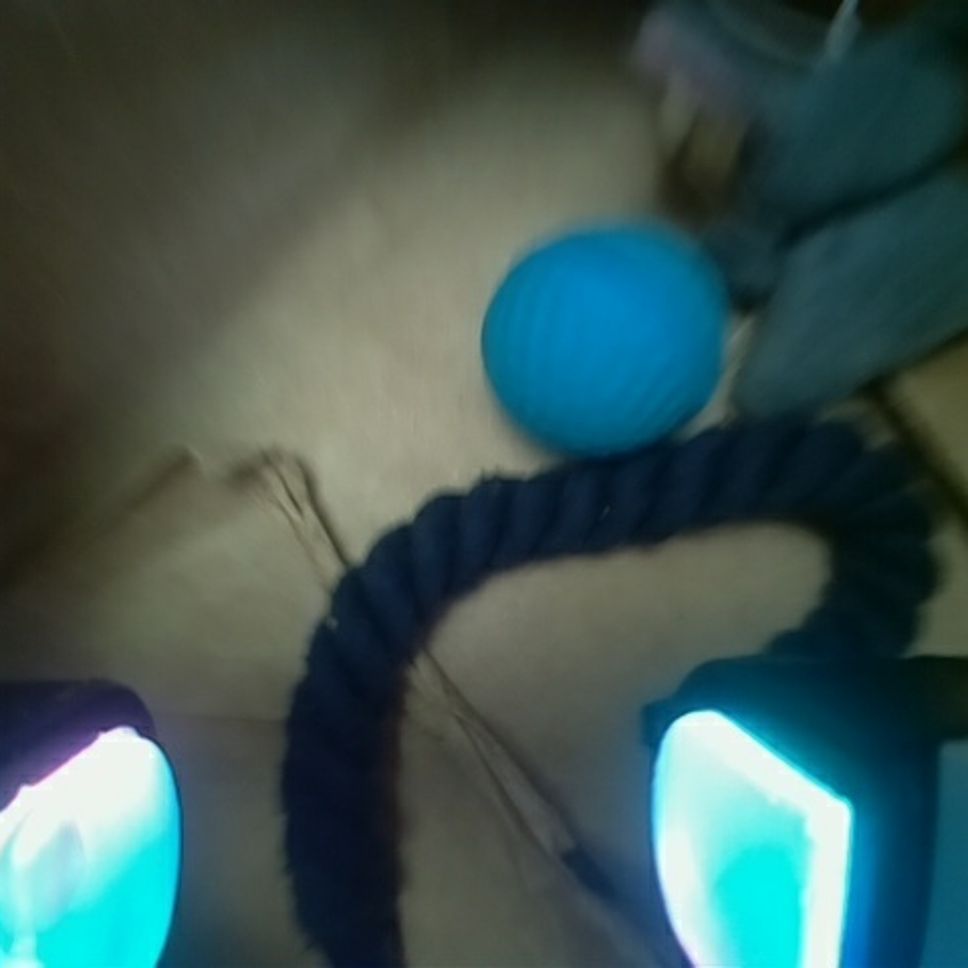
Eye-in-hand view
What would you say the width of the round teal-blue ball is in millimetres? Just the number.
40
Calculate the distance from the round teal-blue ball at [606, 333] to the grey plush toy at [878, 200]. Measure in millimetres. Just the number.
48
If I'm looking through this camera, how far away is the round teal-blue ball in millimetres? Just the number.
103
